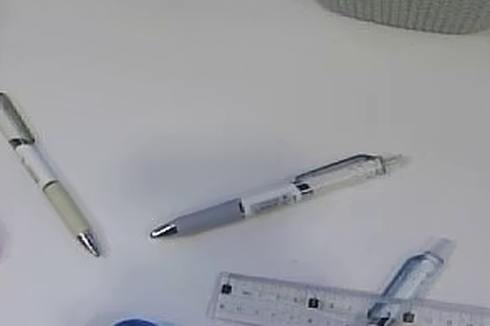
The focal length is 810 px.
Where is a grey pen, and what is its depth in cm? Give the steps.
Pixel: (358, 169)
Edge pixels: (151, 237), (398, 155)
Size in pixels = √((398 - 151)² + (237 - 155)²) = 260 px
Actual size ≈ 14.8 cm
Depth = focal length · actual size / size in pixels = 810 · 14.8 / 260 = 46.1 cm
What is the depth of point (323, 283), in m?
0.449
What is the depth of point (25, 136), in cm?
50.2
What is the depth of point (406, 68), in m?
0.481
